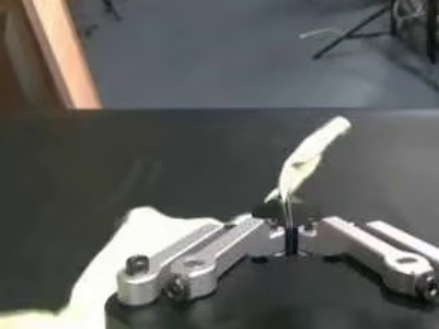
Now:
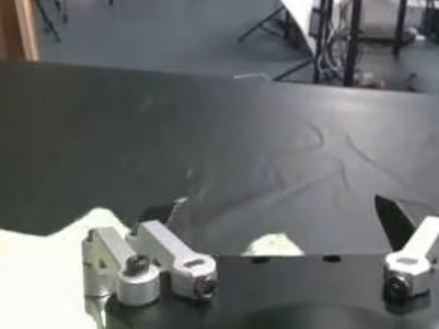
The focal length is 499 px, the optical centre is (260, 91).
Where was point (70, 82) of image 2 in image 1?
[34, 147]
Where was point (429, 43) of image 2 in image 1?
out of view
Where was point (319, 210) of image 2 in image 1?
out of view
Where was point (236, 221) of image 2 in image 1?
out of view
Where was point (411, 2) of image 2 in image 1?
out of view
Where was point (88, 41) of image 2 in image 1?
[149, 15]
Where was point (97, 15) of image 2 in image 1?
out of view
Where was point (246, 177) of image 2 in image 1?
out of view
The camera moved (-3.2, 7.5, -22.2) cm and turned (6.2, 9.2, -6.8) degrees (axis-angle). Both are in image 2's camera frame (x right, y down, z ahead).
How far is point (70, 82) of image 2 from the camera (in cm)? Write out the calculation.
In image 1: (34, 147)
Lens distortion: small
With the camera's turn undone = (34, 147) rotated by (-6.2, -9.2, 6.8) degrees = (-85, 175)
Shift in x = -85 - 70 = -155 px
Pixels from centre = -85 - 260 = -345 px
Depth = (focal length * move right - pixels from centre * move ahead) / shift = (499 * (-3.2) - (-345) * (-22.2)) / (-155) = (-1596.8 - 7659) / (-155) = -9255.8 / (-155) = 59.7 cm
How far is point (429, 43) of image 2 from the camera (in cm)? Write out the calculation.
In image 1: out of view, so can't triangulate
Depth: about 368.6 cm
